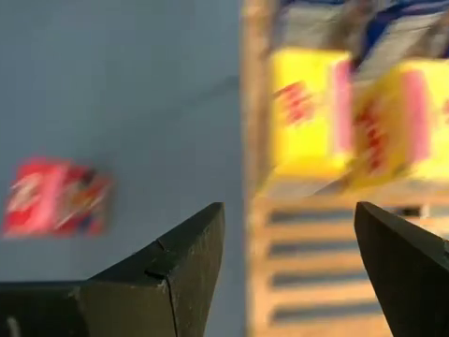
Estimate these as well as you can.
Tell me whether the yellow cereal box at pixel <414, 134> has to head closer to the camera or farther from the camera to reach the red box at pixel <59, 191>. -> Farther
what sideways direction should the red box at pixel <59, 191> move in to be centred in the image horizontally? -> Right
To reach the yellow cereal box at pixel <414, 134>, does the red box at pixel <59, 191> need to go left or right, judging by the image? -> Right
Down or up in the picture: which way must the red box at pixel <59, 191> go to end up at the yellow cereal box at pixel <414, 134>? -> Up
